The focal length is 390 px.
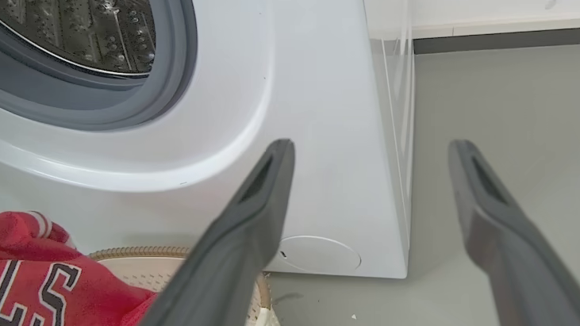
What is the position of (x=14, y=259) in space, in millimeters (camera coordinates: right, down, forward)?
(-202, 71, 331)

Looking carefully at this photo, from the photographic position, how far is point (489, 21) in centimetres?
79.5

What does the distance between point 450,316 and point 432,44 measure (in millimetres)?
635

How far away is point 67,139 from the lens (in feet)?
1.610

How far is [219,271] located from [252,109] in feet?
0.966

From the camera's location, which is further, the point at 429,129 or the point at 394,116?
the point at 429,129

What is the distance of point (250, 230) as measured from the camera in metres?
0.085

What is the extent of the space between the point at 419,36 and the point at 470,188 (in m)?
0.877

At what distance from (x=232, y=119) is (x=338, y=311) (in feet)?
1.094

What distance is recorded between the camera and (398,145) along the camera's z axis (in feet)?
1.381

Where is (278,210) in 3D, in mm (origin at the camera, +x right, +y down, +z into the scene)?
(-3, 11, 96)

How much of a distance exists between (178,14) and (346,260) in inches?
14.30

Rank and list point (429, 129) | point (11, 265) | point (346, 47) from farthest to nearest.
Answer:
point (429, 129), point (11, 265), point (346, 47)

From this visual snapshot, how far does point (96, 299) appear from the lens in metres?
0.355

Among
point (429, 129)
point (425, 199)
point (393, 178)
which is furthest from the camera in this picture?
point (429, 129)

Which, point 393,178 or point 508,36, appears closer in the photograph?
point 393,178

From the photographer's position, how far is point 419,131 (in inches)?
29.47

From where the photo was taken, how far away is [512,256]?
0.235 feet

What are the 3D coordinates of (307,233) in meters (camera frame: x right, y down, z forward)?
(0.022, 0.085, 0.489)

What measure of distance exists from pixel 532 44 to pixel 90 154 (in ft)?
2.906

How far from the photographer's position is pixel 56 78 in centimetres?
51.2

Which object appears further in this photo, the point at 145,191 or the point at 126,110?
the point at 145,191

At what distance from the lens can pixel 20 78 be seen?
0.474m
